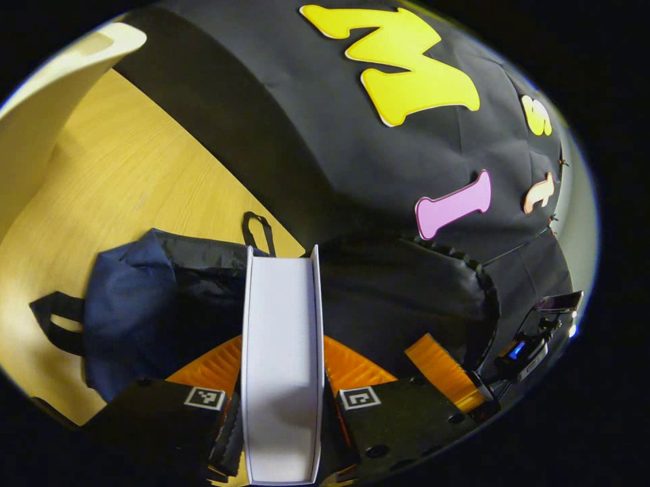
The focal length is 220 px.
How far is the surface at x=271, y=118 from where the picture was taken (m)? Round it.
Estimated at 0.33 m.
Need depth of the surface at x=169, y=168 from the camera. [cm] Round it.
Depth: 25 cm.
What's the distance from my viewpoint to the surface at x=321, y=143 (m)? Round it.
Roughly 0.41 m.
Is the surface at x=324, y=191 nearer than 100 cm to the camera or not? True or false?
true
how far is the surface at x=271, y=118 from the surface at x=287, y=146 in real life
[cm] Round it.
Looks like 8 cm.
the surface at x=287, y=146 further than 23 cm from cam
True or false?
true
